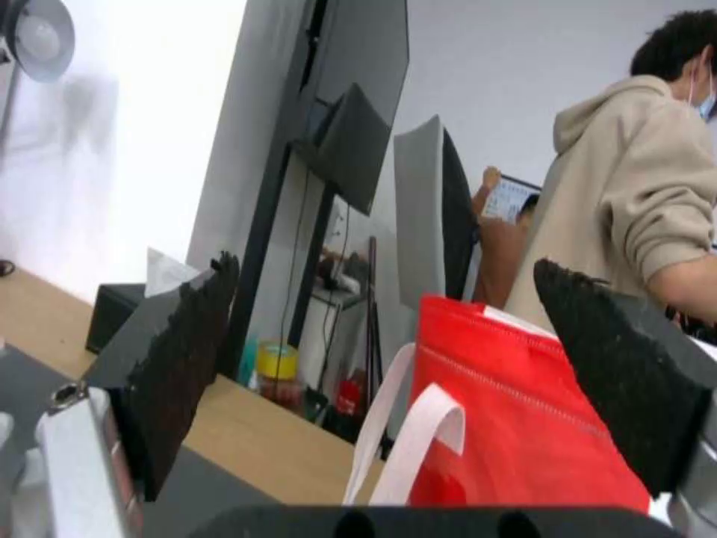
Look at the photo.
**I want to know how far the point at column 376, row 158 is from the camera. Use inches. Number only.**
58.1

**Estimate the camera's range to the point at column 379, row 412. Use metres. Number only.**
0.315

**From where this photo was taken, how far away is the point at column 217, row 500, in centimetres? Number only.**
46.9

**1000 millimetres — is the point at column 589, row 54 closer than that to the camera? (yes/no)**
No.

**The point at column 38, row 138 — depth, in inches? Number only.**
34.8

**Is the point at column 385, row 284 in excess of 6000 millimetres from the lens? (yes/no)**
No.

